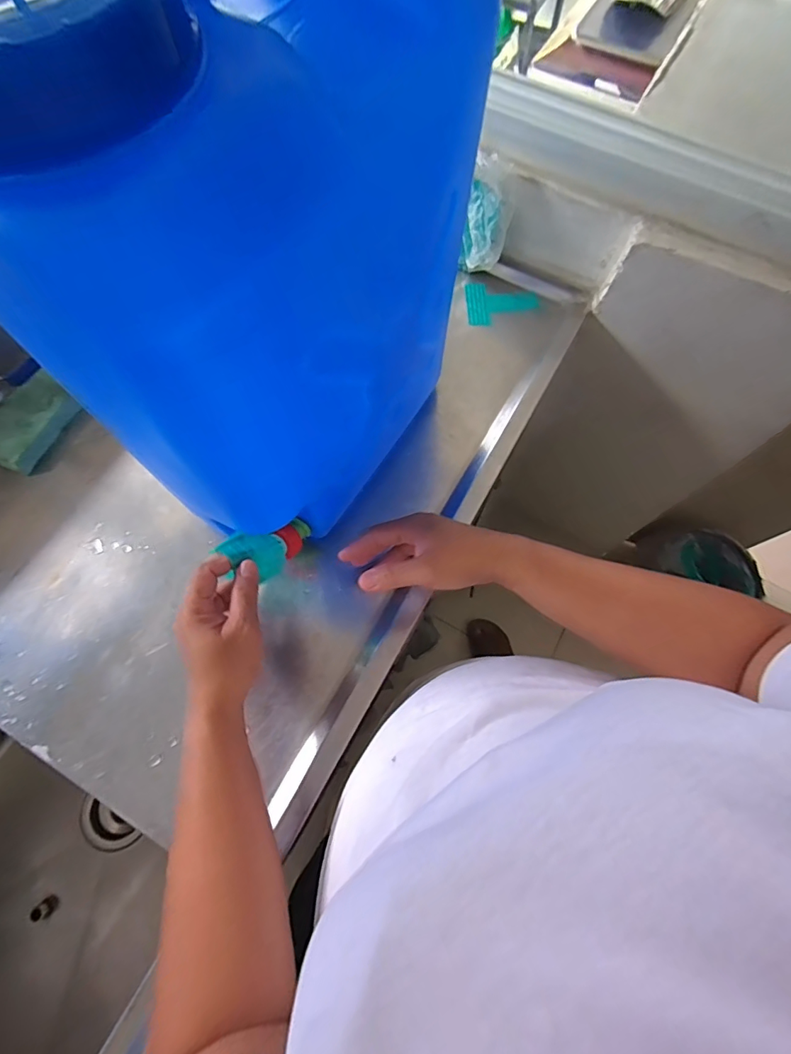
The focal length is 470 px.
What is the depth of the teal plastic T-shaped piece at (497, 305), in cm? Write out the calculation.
Opposite edges: (465, 304), (540, 304)
Actual size ≈ 10.1 cm
Size in the image = 540 − 465 = 75 px
Distance from the camera = focal length × actual size / size in the image = 470 × 10.1 / 75 = 63.3 cm
